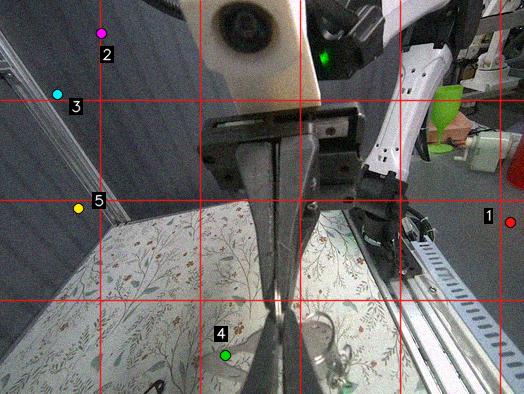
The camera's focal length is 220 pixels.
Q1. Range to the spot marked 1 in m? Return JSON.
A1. {"answer_m": 0.396}

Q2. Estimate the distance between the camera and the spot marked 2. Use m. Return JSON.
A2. {"answer_m": 0.545}

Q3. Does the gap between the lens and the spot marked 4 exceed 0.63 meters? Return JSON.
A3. {"answer": false}

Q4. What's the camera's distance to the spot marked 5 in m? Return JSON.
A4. {"answer_m": 0.692}

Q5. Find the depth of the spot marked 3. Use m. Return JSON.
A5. {"answer_m": 0.620}

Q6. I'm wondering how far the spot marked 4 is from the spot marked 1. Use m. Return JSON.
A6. {"answer_m": 0.582}

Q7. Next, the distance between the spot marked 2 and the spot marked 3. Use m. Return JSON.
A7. {"answer_m": 0.204}

